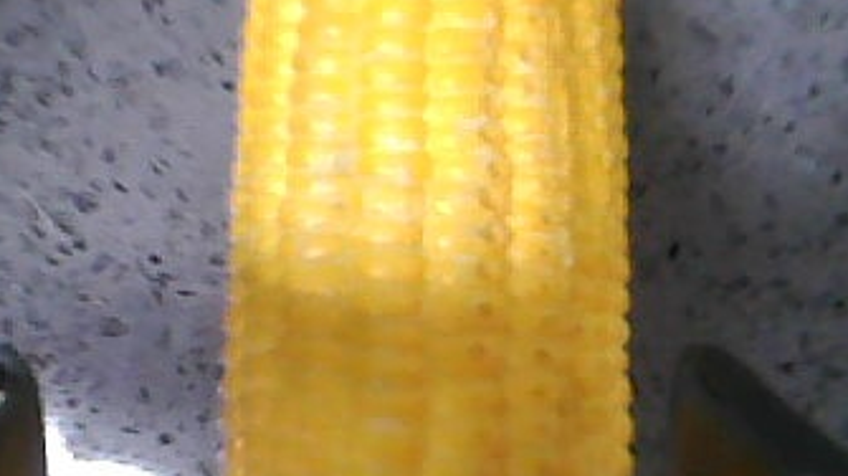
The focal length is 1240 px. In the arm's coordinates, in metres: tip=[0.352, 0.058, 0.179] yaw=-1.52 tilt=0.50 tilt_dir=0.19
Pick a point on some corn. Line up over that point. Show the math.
Corn: pixel (429, 375)
Spot straight below the gripper: (369, 422)
Offset right in the picture ≈ 0.006 m
Offset up in the picture ≈ 0.005 m
Picture right, in the arm's axes = (cos(yaw), sin(yaw)) = (cos(-1.52), sin(-1.52)) = (0.051, -0.999)
Picture up, in the arm's axes = (-sin(yaw), cos(yaw)) = (0.999, 0.051)
Move = offset right × picture right + offset up × picture up = 0.006 × (0.051, -0.999) + 0.005 × (0.999, 0.051) = (0.005, -0.006) m
Target = tip + move = (0.352, 0.058) + (0.005, -0.006) = (0.357, 0.052) m
Distance to move = √(0.005² + (-0.006)²) = 0.008 m
Lined up before moving (within 0.02 m)? 0.008 < 0.02, so yes
